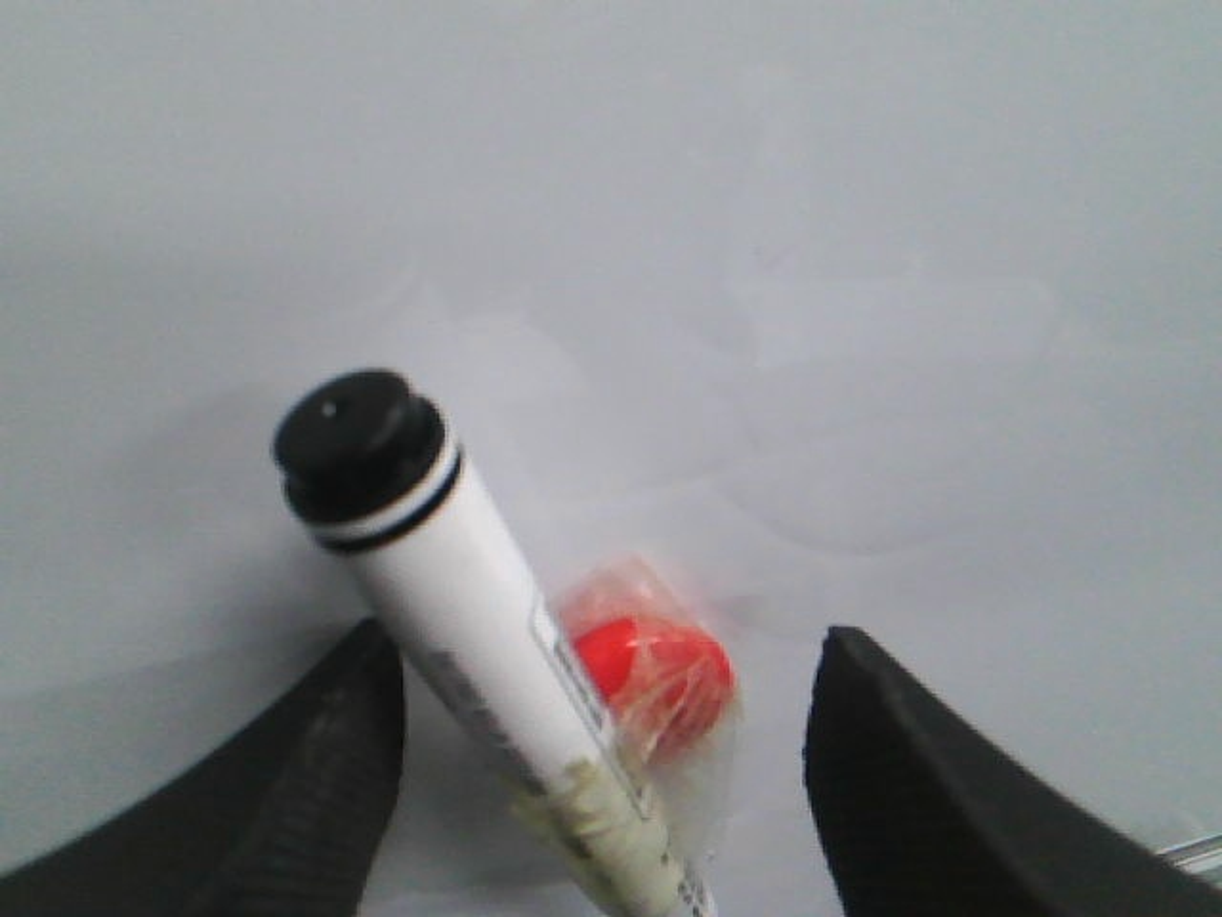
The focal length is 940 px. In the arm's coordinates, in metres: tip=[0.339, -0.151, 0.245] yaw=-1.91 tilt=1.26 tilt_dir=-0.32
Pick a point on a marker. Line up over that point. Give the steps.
Marker: pixel (466, 595)
Spot straight below the gripper: (609, 696)
Gap right in the picture ≈ -0.013 m
Gap up in the picture ≈ -0.010 m, after correcting for the viewing angle (in raw pixels, the point is above the landing spot)
Picture right, in the arm's axes = (cos(yaw), sin(yaw)) = (cos(-1.91), sin(-1.91)) = (-0.333, -0.943)
Picture up, in the arm's axes = (-sin(yaw), cos(yaw)) = (0.943, -0.333)
Move = gap right × picture right + gap up × picture up = -0.013 × (-0.333, -0.943) + (-0.010) × (0.943, -0.333) = (-0.005, 0.016) m
New position = tip + move = (0.339, -0.151) + (-0.005, 0.016) = (0.334, -0.135) m
Length of the move = √((-0.005)² + 0.016²) = 0.017 m
Lined up before the move (within 0.02 m)? 0.017 < 0.02, so yes
